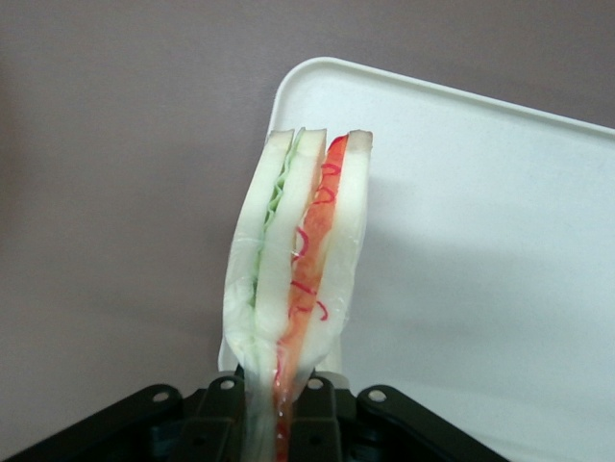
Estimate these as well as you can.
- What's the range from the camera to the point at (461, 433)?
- It's about 0.094 m away.
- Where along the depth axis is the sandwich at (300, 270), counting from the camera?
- The camera is 0.139 m from the sandwich at (300, 270).
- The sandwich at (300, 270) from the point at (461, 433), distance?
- It comes to 0.072 m.
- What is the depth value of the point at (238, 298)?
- The point at (238, 298) sits about 0.135 m away.
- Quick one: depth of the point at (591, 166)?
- That's 0.256 m.
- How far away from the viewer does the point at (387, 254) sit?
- That's 0.275 m.
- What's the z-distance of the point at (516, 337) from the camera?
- About 0.282 m.
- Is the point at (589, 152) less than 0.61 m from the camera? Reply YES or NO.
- YES
